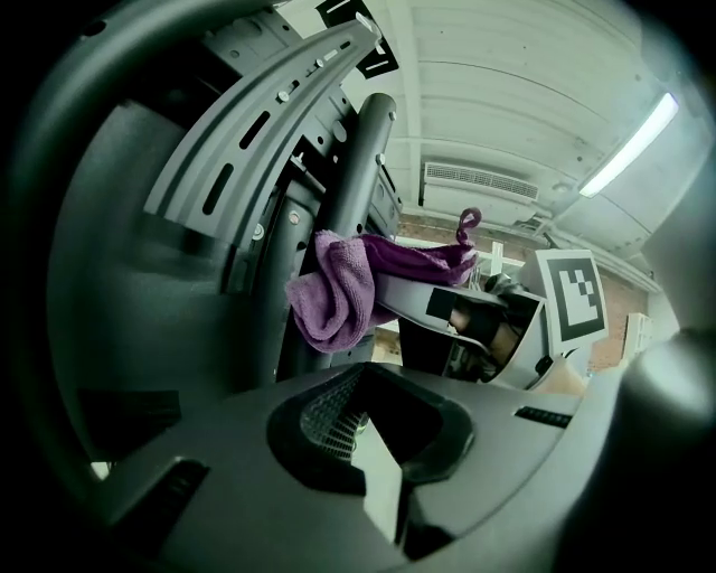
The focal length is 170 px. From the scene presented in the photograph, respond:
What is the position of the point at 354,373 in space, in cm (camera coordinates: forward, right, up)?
(9.1, -0.3, -5.2)

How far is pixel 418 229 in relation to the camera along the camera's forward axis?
223.3 centimetres

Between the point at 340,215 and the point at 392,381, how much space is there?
0.455ft

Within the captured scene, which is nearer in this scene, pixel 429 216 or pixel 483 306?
pixel 483 306

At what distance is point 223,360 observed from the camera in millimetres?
136

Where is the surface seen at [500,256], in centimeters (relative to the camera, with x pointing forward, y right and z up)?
(131.2, 133.1, 24.8)

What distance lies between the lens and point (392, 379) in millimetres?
79

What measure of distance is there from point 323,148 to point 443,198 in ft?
7.054

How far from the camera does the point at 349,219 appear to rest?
0.153 metres

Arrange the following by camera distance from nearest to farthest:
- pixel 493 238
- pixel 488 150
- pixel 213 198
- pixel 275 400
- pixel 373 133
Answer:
pixel 275 400
pixel 213 198
pixel 373 133
pixel 488 150
pixel 493 238

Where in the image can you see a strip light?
(636, 144)

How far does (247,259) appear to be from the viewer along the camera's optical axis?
15.5cm

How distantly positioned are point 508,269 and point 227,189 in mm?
2163

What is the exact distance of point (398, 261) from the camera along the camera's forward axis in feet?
0.370

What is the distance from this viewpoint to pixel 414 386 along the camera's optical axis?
0.230 feet

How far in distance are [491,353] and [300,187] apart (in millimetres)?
258

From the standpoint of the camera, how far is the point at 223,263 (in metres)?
0.133

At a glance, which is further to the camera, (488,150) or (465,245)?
(488,150)
